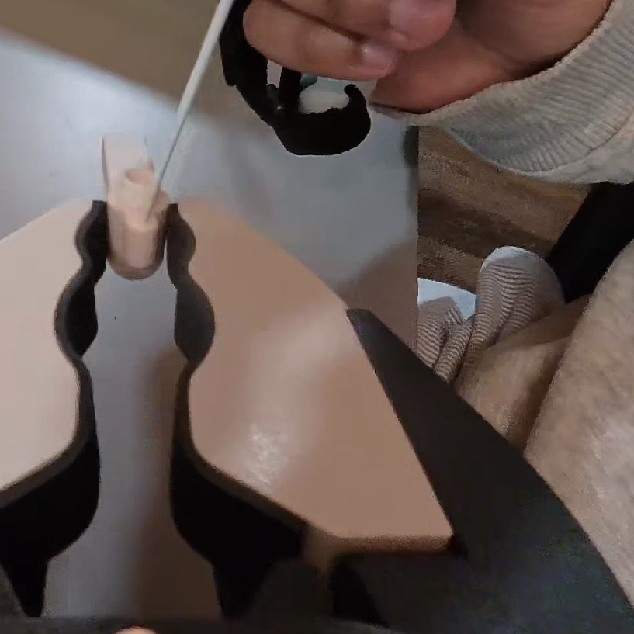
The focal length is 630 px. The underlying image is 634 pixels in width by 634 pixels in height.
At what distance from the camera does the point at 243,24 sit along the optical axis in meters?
0.17

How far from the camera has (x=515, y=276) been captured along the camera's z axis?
1.235 feet

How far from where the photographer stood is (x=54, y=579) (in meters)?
0.15

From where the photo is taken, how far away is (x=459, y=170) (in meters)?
1.63

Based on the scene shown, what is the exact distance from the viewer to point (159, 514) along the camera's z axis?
0.17 m
